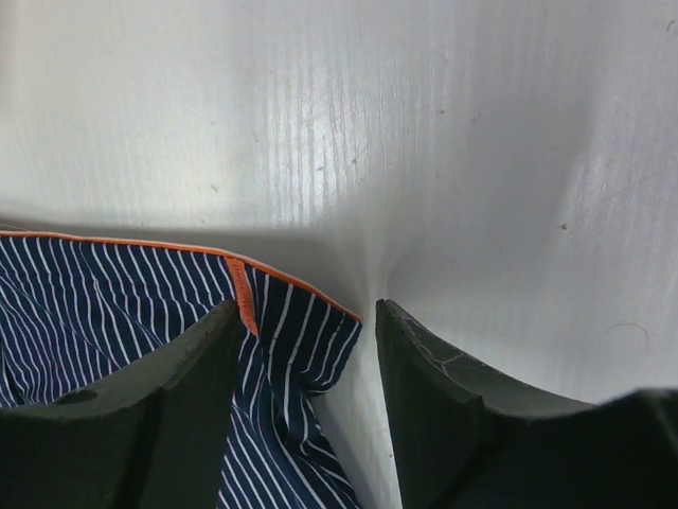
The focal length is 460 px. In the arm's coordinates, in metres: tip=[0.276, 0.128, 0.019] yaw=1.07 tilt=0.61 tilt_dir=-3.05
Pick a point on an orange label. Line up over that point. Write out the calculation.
Orange label: pixel (235, 265)
Where the gripper would land: (316, 294)
Gap right in the picture ≈ -0.031 m
Gap up in the picture ≈ 0.006 m
Picture right, in the arm's axes = (cos(yaw), sin(yaw)) = (cos(1.07), sin(1.07)) = (0.480, 0.877)
Picture up, in the arm's axes = (-sin(yaw), cos(yaw)) = (-0.877, 0.480)
Move = gap right × picture right + gap up × picture up = -0.031 × (0.480, 0.877) + 0.006 × (-0.877, 0.480) = (-0.020, -0.024) m
New position = tip + move = (0.276, 0.128) + (-0.020, -0.024) = (0.256, 0.104) m
Distance to move = √((-0.020)² + (-0.024)²) = 0.031 m
Lined up already (within 0.02 m)? 0.031 ≥ 0.02, so no
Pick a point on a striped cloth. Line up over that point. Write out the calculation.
Striped cloth: pixel (11, 313)
Where the gripper would land: (316, 294)
Gap right in the picture ≈ -0.163 m
Gap up in the picture ≈ -0.041 m
Picture right, in the arm's axes = (cos(yaw), sin(yaw)) = (cos(1.07), sin(1.07)) = (0.480, 0.877)
Picture up, in the arm's axes = (-sin(yaw), cos(yaw)) = (-0.877, 0.480)
Move = gap right × picture right + gap up × picture up = -0.163 × (0.480, 0.877) + (-0.041) × (-0.877, 0.480) = (-0.042, -0.163) m
New position = tip + move = (0.276, 0.128) + (-0.042, -0.163) = (0.234, -0.035) m
Distance to move = √((-0.042)² + (-0.163)²) = 0.168 m
Lined up already (within 0.02 m)? 0.168 ≥ 0.02, so no
